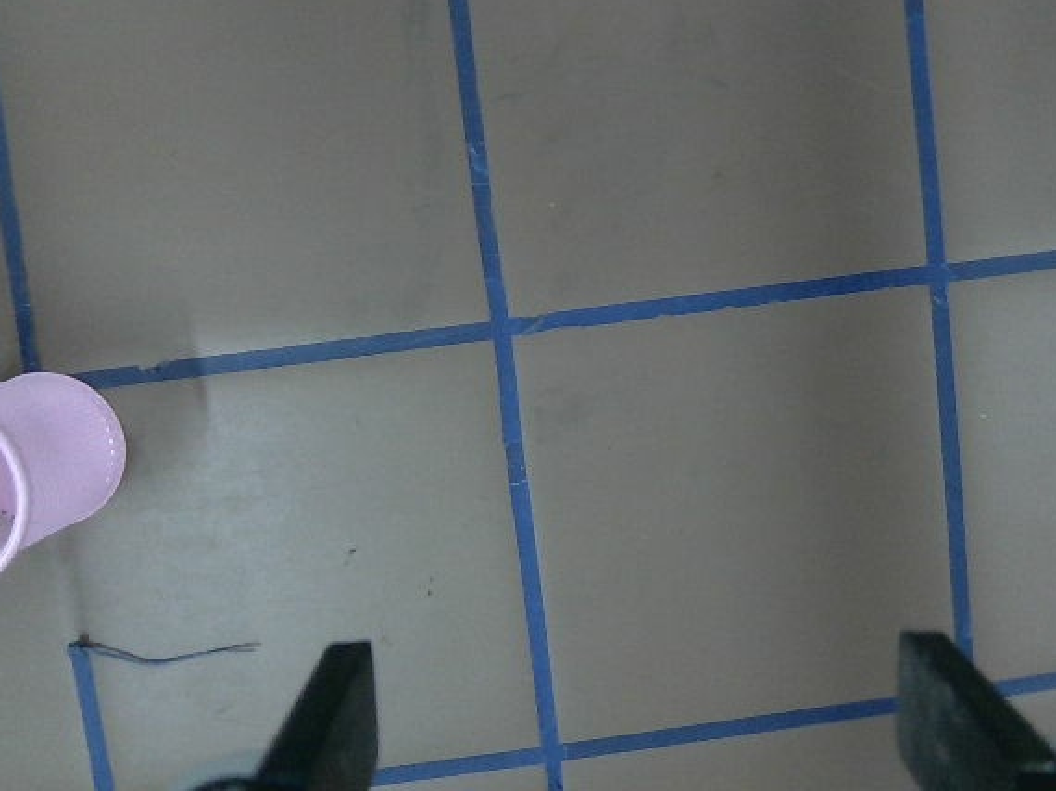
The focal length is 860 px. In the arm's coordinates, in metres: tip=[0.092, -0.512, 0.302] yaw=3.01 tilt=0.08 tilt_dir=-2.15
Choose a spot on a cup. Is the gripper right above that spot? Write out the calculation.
Cup: at (28, 475)
Where the gripper would land: (573, 440)
Error right in the picture ≈ -0.235 m
Error up in the picture ≈ 0.004 m
Picture right, in the arm's axes = (cos(yaw), sin(yaw)) = (cos(3.01), sin(3.01)) = (-0.991, 0.131)
Picture up, in the arm's axes = (-sin(yaw), cos(yaw)) = (-0.131, -0.991)
Move = error right × picture right + error up × picture up = -0.235 × (-0.991, 0.131) + 0.004 × (-0.131, -0.991) = (0.232, -0.035) m
New position = tip + move = (0.092, -0.512) + (0.232, -0.035) = (0.324, -0.547) m
Distance to move = √(0.232² + (-0.035)²) = 0.235 m
Lined up (within 0.02 m)? 0.235 ≥ 0.02, so no
